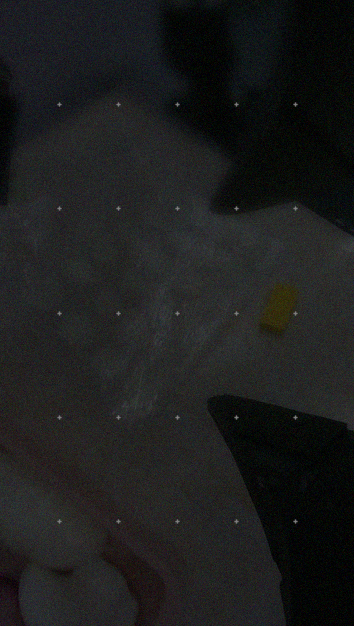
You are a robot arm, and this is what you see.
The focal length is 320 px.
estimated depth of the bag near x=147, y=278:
15.2 inches.
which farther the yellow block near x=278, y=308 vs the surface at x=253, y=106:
The surface at x=253, y=106.
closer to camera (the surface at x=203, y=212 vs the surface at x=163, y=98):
The surface at x=203, y=212.
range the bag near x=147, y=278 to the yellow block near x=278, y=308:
6.1 inches.
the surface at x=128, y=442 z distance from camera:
11.6 inches.
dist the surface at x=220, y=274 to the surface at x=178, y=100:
14.7 inches.
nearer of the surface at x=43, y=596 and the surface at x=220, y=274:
The surface at x=43, y=596.
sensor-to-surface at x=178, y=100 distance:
21.6 inches.
